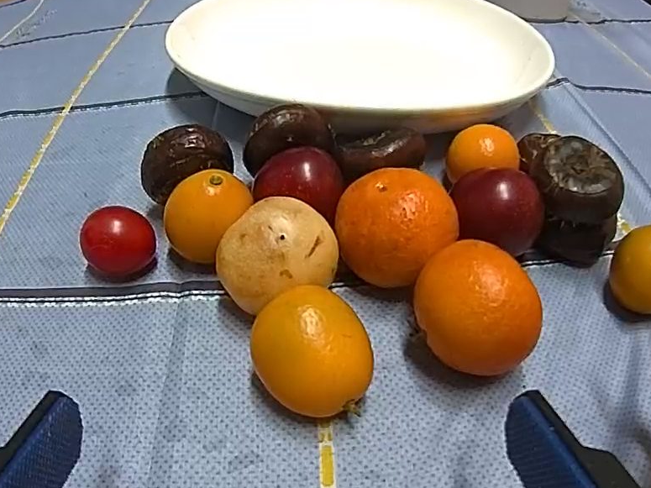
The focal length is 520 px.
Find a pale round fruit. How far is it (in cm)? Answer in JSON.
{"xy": [278, 248], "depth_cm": 17.1}
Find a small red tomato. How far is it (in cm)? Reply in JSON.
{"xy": [119, 244], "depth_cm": 19.4}
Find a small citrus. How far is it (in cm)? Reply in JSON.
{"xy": [310, 346], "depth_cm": 14.6}
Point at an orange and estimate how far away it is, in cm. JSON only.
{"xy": [478, 308], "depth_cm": 14.8}
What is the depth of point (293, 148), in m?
0.213
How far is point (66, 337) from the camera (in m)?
0.188
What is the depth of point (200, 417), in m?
0.163
